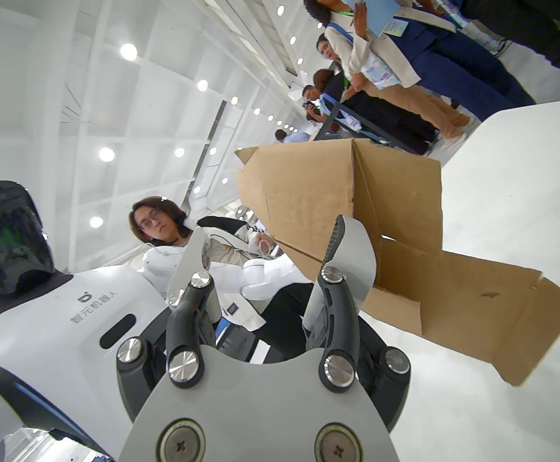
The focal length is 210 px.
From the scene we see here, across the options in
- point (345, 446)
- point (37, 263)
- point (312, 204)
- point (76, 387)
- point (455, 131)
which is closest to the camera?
point (345, 446)

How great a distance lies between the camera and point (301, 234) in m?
0.176

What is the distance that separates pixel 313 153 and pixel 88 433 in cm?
47.2

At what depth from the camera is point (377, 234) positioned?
0.147 metres

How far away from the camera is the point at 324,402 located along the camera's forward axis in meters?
0.051

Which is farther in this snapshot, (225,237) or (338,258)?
(225,237)

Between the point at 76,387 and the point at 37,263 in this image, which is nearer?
the point at 76,387

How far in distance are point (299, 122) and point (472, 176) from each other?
6.558m

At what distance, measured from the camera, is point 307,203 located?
16.2 centimetres

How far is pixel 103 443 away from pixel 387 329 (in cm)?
50.5

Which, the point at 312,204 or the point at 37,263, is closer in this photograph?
the point at 312,204

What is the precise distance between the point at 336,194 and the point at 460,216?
0.414 meters

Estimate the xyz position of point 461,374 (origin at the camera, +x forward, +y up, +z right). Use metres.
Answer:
(0.232, -0.185, 0.236)

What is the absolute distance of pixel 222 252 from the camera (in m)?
0.918

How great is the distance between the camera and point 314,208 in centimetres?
15.9

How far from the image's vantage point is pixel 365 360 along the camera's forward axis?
0.236ft

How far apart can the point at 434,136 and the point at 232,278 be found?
254.6 centimetres

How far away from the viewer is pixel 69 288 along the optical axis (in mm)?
359

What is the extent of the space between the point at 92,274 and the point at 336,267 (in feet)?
1.641

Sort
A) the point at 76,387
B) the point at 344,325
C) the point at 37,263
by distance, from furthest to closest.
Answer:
the point at 37,263 → the point at 76,387 → the point at 344,325

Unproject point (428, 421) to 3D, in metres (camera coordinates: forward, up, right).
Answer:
(0.231, -0.245, 0.196)

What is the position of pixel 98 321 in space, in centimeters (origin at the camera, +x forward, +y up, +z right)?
(32.6, -15.7, -27.6)

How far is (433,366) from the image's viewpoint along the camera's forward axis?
0.272 m
